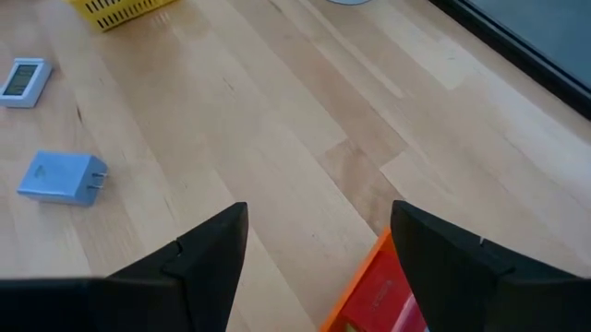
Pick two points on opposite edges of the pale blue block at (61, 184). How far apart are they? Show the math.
Actual size ≈ 4.7 cm
Opposite edges: (59, 202), (65, 153)
Size in the image = sqrt((65 - 59)^2 + (202 - 153)^2) = 49 px
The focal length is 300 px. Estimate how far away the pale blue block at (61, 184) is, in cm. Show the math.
Distance from the camera = focal length * actual size / size in the image = 300 * 4.7 / 49 = 28.8 cm
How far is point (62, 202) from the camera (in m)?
0.289
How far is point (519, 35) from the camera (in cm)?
37.4
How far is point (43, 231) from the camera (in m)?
0.283
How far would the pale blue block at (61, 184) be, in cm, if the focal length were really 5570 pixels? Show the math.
Distance from the camera = focal length * actual size / size in the image = 5570 * 4.7 / 49 = 534.3 cm
